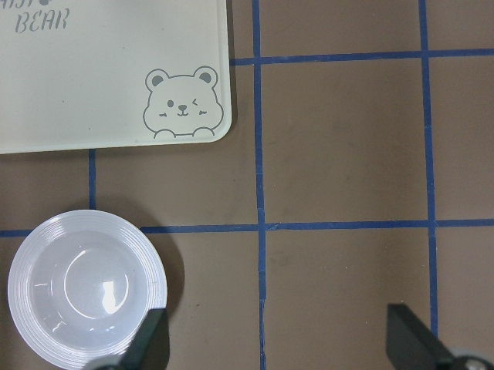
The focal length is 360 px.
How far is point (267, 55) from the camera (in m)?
0.514
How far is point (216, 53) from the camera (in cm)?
51.5
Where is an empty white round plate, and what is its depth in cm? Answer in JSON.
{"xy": [86, 290], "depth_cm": 51.6}
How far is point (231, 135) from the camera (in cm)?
51.5
